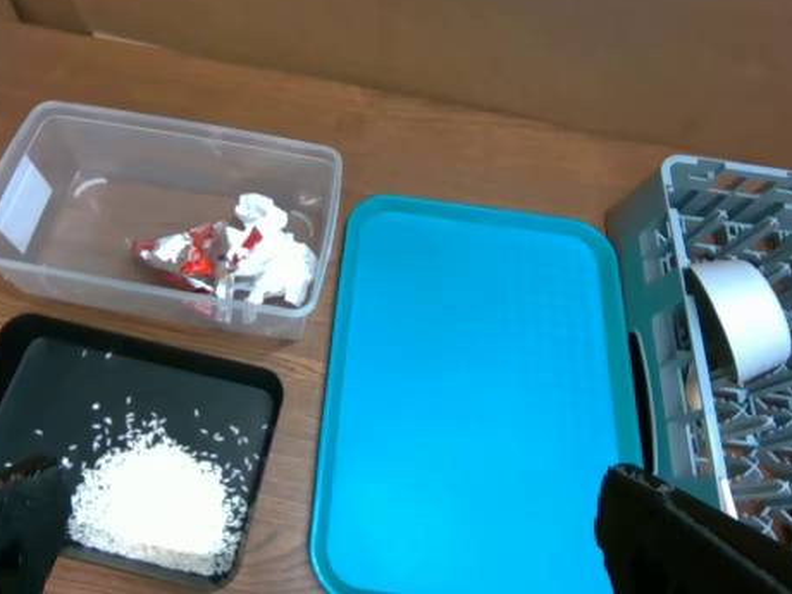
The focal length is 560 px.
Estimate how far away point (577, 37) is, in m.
0.613
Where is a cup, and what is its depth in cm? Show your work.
Position in the image: (742, 324)
Edge pixels: (725, 260), (757, 376)
Span in pixels = √((757 − 725)² + (376 − 260)²) = 120 px
Physical span ≈ 10.5 cm
Distance from the camera = focal length × physical span / span in pixels = 560 × 10.5 / 120 = 49.0 cm
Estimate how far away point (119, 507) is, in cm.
48.3
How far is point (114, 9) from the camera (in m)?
0.724
